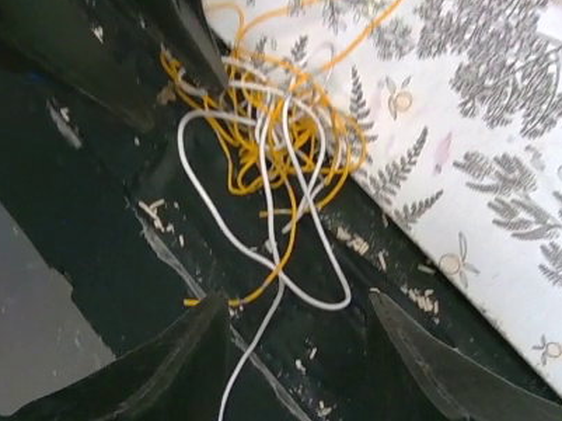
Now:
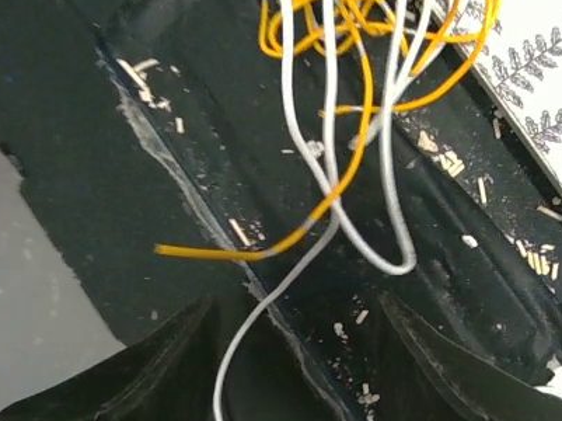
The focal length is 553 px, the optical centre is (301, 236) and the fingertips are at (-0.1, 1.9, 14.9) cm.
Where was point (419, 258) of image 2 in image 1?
[351, 296]
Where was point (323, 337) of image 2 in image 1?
[289, 372]
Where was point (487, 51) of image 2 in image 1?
[365, 174]
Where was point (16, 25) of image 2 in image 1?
[69, 188]
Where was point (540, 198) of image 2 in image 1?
[418, 261]
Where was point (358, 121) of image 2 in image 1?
[290, 216]
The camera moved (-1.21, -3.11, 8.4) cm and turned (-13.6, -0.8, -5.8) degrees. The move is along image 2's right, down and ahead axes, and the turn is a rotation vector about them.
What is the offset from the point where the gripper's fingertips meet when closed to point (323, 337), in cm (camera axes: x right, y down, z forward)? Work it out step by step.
Same point in image 1: (289, 372)
Lens distortion: small
With the camera's turn undone = (289, 372) rotated by (13.6, 0.8, 5.8) degrees = (290, 237)
Parallax in y = 237 - 337 = -100 px
Pixels from centre = 237 - 236 = 1 px
Depth = (focal length * move down - pixels from centre * move ahead) / parallax = (553 * (-3.11) - 1 * 8.4) / (-100) = (-1719.83 - 8.4) / (-100) = -1728.23 / (-100) = 17.3 cm
Right of the camera = (x - centre x) * depth / focal length = (323 - 301) * 17.3 / 553 = 0.7 cm
Down from the camera = (y - centre y) * depth / focal length = (337 - 236) * 17.3 / 553 = 3.2 cm
Offset = (right, down, depth) - fingertips = (0.7, 3.2, 17.3) - (-0.1, 1.9, 14.9) = (0.8, 1.3, 2.4) cm
Is that point where the fingertips would close? no
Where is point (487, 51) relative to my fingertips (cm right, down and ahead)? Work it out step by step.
Same point in image 1: (365, 174)
Lens distortion: small
With the camera's turn undone = (365, 174) rotated by (13.6, 0.8, 5.8) degrees = (390, 43)
Parallax in x = 390 - 487 = -97 px
Pixels from centre = 390 - 301 = 89 px
Depth = (focal length * move right - pixels from centre * move ahead) / parallax = (553 * (-1.21) - 89 * 8.4) / (-97) = (-669.13 - 747.6) / (-97) = -1416.73 / (-97) = 14.6 cm
Right of the camera = (x - centre x) * depth / focal length = (487 - 301) * 14.6 / 553 = 4.9 cm
Down from the camera = (y - centre y) * depth / focal length = (51 - 236) * 14.6 / 553 = -4.9 cm
Offset = (right, down, depth) - fingertips = (4.9, -4.9, 14.6) - (-0.1, 1.9, 14.9) = (5.0, -6.8, -0.3) cm
Is that point where the fingertips would close? no
